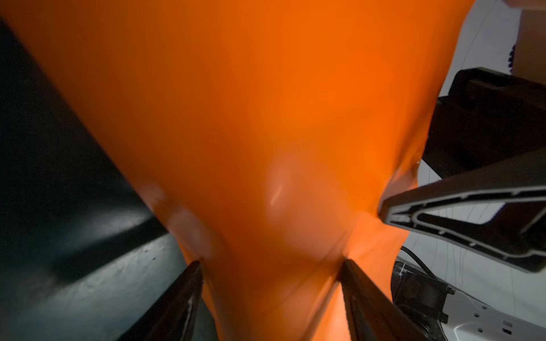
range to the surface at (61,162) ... 2.6 inches
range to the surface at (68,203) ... 2.8 inches
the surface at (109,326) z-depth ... 3.6 inches
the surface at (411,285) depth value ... 15.0 inches
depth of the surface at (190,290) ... 3.2 inches
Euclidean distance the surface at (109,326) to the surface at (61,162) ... 3.1 inches
